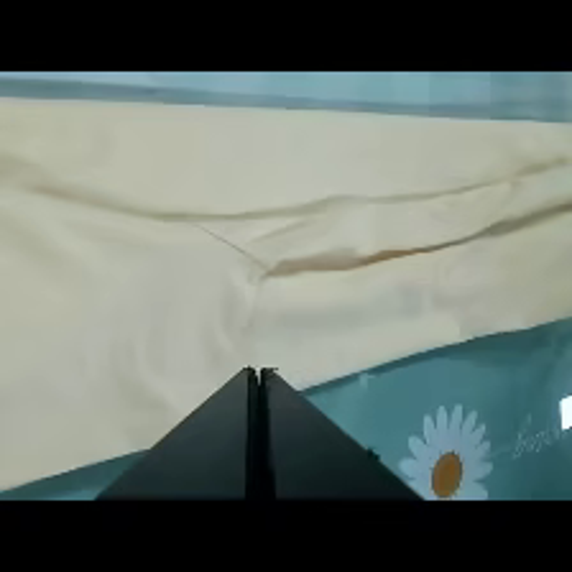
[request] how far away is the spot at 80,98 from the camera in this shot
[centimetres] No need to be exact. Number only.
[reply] 32
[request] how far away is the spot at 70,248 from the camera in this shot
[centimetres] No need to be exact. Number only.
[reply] 32
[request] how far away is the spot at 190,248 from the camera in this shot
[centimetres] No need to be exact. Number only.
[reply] 36
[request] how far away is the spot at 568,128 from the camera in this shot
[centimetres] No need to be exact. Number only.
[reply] 55
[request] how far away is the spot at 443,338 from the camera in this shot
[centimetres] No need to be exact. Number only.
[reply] 49
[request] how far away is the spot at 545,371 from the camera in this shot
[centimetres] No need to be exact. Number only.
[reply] 57
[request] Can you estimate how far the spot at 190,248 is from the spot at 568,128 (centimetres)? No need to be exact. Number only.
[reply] 39
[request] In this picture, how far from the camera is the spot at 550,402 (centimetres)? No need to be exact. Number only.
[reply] 58
